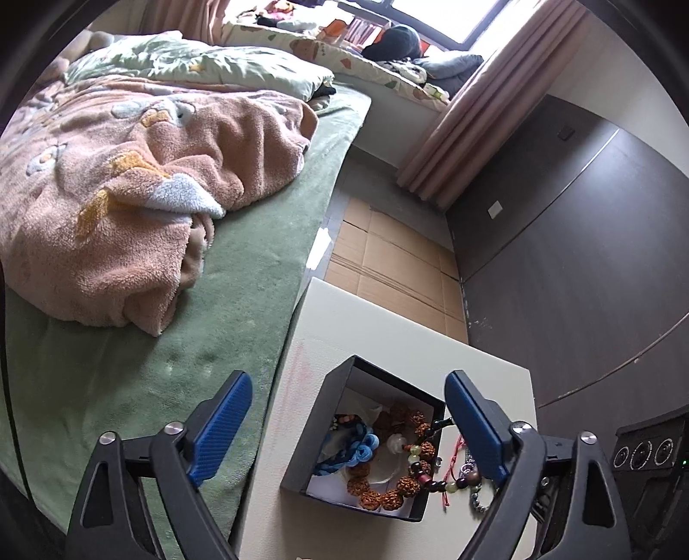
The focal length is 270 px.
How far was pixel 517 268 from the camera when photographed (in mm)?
951

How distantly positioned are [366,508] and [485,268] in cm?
123.4

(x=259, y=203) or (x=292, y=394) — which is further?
(x=259, y=203)

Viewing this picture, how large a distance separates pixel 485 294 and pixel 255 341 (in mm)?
1127

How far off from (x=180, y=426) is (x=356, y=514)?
0.668ft

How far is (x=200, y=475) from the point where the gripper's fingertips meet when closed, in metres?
0.087

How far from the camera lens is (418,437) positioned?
20.1 cm

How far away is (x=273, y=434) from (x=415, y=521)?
0.138 meters

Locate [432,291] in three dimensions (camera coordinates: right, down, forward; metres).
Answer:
(0.391, -0.038, 1.163)

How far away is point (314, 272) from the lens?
36.20 inches

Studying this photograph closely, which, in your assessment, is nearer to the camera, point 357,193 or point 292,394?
point 292,394

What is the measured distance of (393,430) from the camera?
220mm

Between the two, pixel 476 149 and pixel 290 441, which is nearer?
pixel 290 441

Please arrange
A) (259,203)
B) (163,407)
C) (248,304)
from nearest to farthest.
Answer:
(163,407)
(248,304)
(259,203)

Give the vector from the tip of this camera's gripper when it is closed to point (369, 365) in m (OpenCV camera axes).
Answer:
(0.019, 0.019, 0.081)

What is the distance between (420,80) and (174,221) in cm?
170.7

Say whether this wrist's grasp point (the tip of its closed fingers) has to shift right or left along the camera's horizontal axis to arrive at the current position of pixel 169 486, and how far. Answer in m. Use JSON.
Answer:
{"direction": "left", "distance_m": 0.046}

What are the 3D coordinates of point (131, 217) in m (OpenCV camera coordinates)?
(-0.184, -0.070, 0.162)

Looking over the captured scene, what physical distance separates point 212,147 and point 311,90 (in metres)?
0.475

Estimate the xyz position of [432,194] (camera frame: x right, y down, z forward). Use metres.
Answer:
(0.546, -0.668, 1.539)

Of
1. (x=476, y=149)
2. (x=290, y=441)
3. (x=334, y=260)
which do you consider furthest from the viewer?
(x=476, y=149)

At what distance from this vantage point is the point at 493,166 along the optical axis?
1.323 metres

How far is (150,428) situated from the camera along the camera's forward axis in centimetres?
15.0

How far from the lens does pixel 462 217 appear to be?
1.511 m

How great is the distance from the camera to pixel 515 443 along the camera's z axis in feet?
0.210

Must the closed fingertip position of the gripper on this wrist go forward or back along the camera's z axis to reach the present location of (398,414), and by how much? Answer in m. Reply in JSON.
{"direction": "forward", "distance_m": 0.093}

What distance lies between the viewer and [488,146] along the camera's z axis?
1.209 meters
